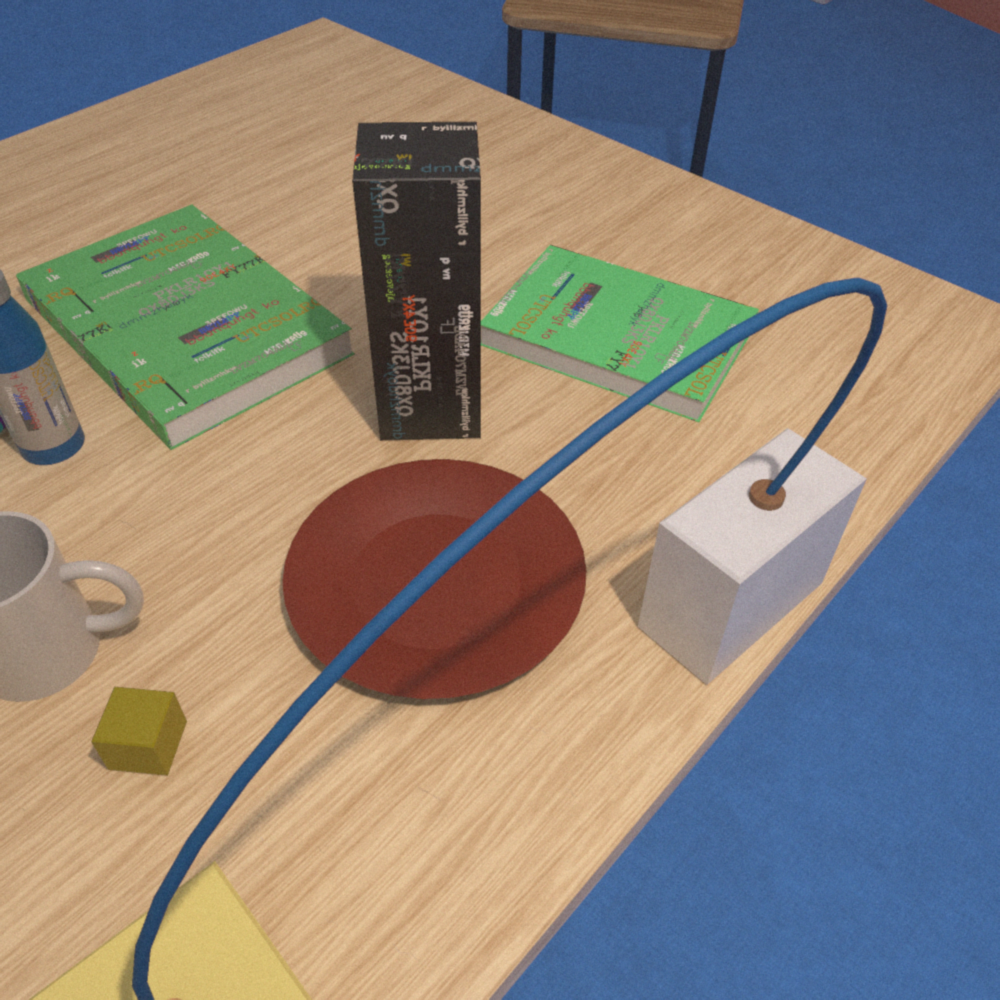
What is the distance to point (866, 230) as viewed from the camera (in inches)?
84.60

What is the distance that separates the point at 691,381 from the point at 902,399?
0.551 ft

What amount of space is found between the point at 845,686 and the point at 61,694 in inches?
43.28

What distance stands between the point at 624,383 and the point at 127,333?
38.3cm

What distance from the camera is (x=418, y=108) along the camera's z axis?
41.44 inches

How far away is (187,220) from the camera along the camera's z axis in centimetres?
85.0

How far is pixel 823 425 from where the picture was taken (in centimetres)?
48.3

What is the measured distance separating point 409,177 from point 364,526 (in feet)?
0.730

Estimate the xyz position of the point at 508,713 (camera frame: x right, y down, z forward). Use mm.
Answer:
(5, 123, 555)

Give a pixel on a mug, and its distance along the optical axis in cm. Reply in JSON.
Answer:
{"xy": [49, 611], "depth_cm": 52.4}

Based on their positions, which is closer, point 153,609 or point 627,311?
point 153,609

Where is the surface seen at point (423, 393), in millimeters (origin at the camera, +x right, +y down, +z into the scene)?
(-53, -74, 672)

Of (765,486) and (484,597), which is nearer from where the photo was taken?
(765,486)

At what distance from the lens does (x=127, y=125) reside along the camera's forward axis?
3.339 ft

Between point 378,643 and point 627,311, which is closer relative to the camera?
point 378,643

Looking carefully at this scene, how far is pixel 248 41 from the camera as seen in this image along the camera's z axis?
276.8cm

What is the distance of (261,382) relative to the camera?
0.720m

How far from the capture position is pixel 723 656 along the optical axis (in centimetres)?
55.6

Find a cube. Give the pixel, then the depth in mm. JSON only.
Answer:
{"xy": [140, 731], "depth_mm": 507}
